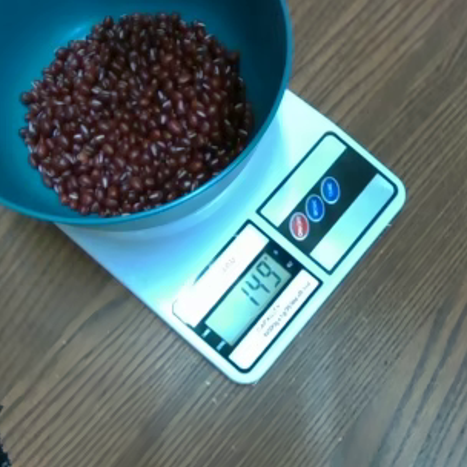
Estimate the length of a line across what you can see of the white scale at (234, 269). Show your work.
True size: about 15.1 cm
Edges: (153, 309), (323, 117)
Apparent size = sqrt((323 - 153)^2 + (309 - 117)^2) = 256 px
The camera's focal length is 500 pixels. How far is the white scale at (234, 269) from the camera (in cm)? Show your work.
Distance from the camera = focal length * true size / apparent size = 500 * 15.1 / 256 = 29.5 cm
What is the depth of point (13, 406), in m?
0.28
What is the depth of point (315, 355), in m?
0.29
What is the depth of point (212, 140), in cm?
26.0
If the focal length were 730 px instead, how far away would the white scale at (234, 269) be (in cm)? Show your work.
Distance from the camera = focal length * true size / apparent size = 730 * 15.1 / 256 = 43.1 cm
